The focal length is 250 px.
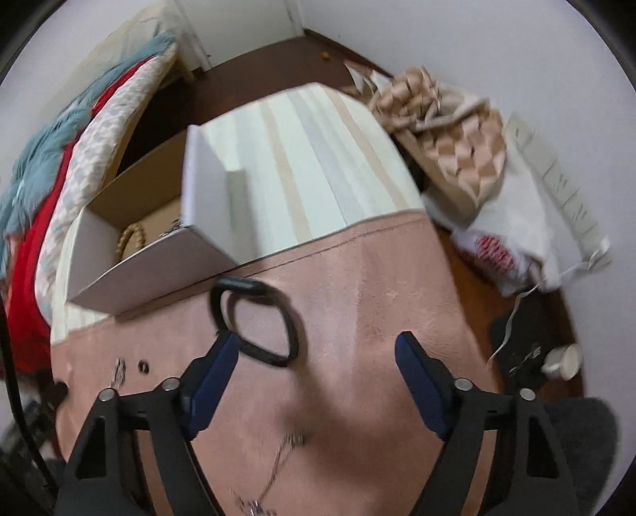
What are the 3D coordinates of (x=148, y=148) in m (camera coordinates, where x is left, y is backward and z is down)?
(1.023, -1.095, -0.739)

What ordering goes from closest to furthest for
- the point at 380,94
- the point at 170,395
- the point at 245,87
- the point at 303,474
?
the point at 170,395
the point at 303,474
the point at 380,94
the point at 245,87

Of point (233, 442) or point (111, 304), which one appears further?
point (111, 304)

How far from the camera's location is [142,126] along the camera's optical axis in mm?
1270

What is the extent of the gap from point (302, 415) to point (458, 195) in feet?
1.611

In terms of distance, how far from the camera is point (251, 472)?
0.134 m

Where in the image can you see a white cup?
(564, 359)

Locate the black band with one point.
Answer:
(256, 317)

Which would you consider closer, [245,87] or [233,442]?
[233,442]

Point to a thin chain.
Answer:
(278,464)

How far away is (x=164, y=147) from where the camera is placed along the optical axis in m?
0.178

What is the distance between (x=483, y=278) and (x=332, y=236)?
581 mm

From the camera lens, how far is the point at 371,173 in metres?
0.201

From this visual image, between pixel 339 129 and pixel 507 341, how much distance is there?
2.105 ft

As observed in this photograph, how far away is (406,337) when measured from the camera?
10.0 centimetres

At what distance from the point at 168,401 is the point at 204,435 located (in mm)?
135

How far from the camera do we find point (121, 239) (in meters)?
0.227

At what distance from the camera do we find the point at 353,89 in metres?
0.627

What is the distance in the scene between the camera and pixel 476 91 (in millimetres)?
459

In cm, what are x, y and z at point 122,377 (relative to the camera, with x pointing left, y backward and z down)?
(20.2, -17.6, 11.2)

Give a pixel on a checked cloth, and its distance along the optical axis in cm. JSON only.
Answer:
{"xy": [456, 135], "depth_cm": 47.0}
